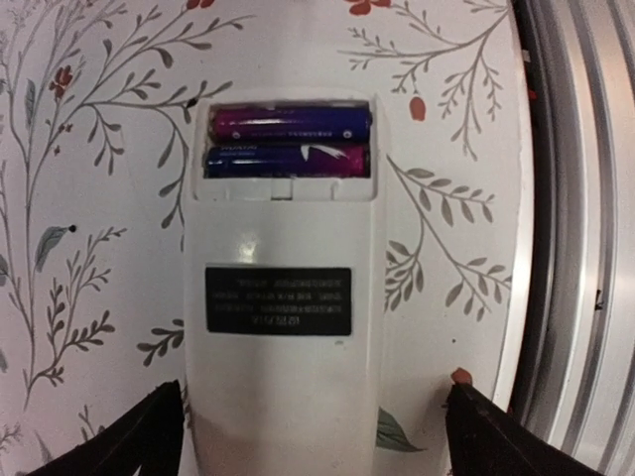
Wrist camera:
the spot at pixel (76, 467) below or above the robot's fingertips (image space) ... below
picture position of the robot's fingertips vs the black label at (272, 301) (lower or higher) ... lower
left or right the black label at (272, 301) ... left
